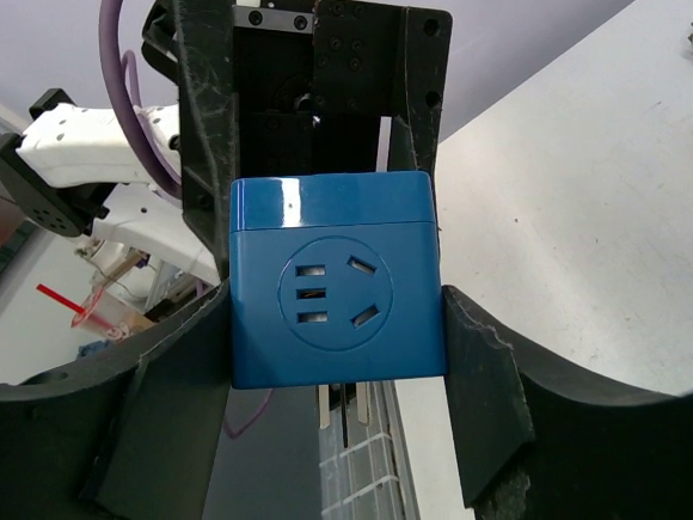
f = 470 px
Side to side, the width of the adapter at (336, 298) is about 5.7 centimeters.
